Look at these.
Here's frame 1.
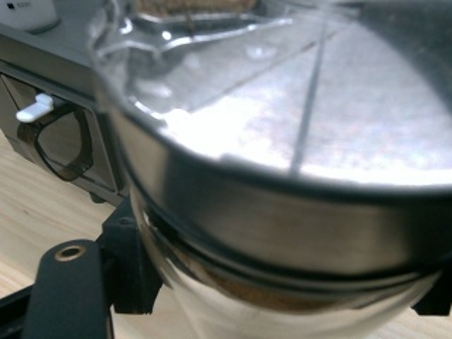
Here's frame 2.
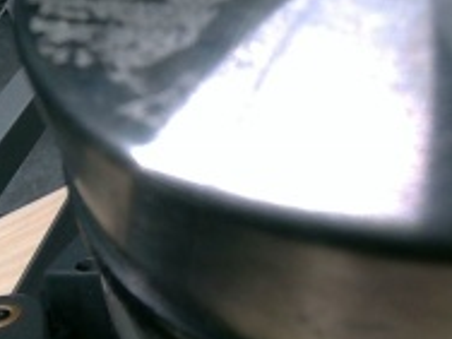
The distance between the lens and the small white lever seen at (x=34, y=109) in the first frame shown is 0.178 m.
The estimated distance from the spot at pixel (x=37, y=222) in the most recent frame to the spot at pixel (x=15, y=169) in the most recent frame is 0.232 m.
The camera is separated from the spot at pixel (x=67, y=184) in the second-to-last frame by 0.284 m.
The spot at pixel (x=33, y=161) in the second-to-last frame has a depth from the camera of 0.298 m.
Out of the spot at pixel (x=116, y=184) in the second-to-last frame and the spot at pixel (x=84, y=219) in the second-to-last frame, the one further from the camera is the spot at pixel (x=84, y=219) in the second-to-last frame.
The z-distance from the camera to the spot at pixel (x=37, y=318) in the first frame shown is 0.048 m.
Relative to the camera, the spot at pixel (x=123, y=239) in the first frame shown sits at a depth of 0.072 m.
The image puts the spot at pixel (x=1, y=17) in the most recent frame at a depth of 1.837 m.
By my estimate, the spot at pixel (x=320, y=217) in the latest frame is 0.041 m from the camera.
